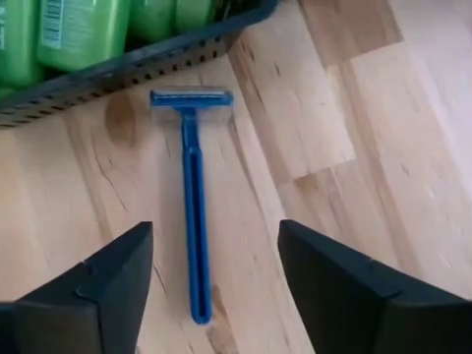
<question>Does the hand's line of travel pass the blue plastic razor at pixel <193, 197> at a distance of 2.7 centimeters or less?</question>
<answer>yes</answer>
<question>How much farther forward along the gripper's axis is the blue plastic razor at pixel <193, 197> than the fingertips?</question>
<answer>0.049 meters</answer>
